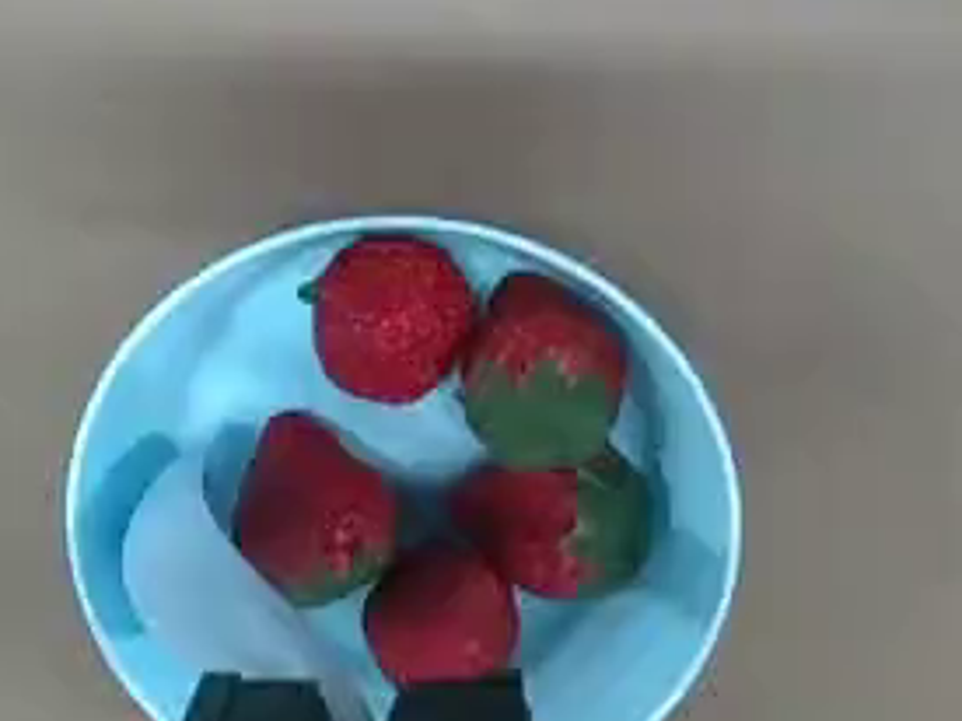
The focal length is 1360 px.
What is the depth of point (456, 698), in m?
0.14
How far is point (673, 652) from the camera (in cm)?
25.0
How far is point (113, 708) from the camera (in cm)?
30.4
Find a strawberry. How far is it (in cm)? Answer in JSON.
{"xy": [316, 512], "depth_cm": 25.9}
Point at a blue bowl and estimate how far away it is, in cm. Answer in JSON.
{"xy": [215, 358], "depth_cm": 26.4}
